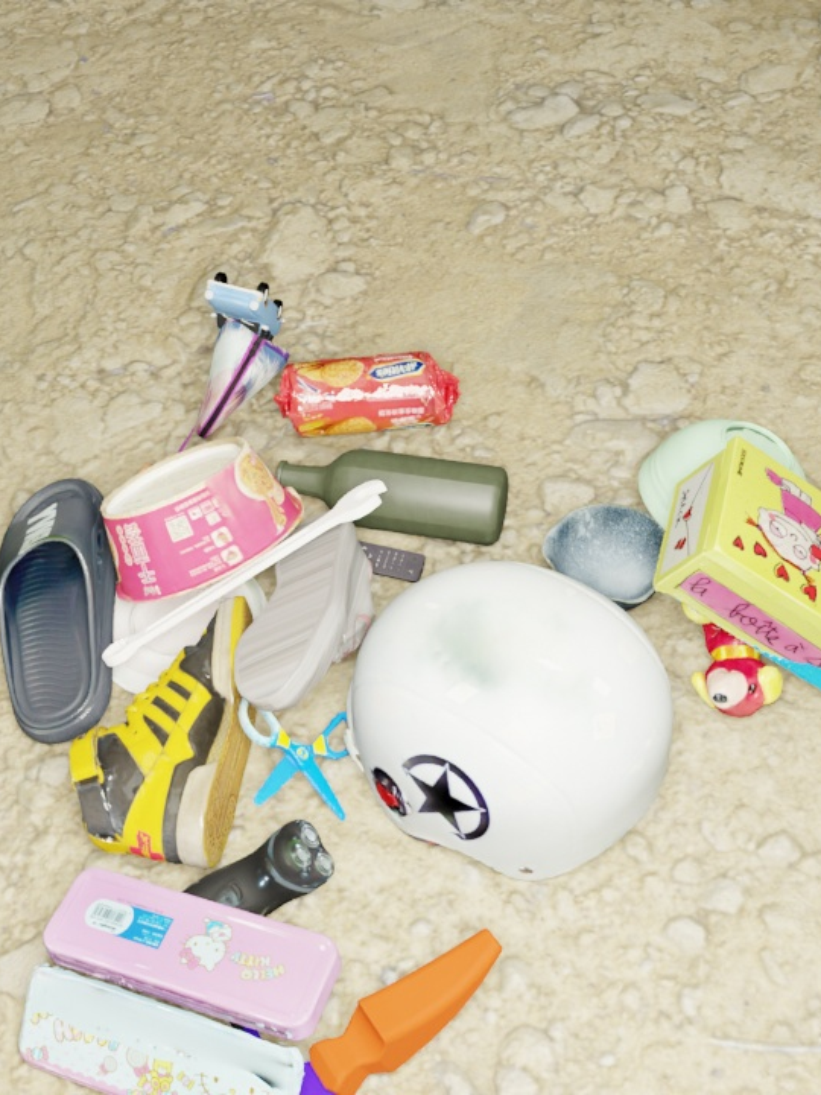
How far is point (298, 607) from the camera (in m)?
1.091
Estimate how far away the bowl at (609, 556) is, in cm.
118.8
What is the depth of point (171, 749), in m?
1.065
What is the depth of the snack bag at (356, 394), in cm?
133.1
